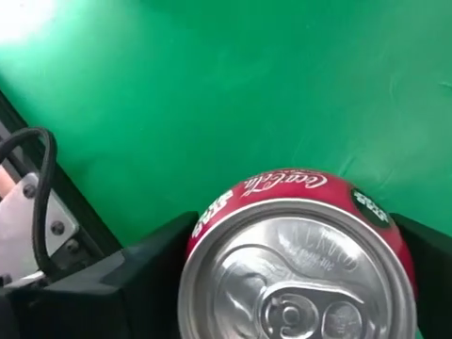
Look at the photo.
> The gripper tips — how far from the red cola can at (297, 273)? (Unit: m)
0.034
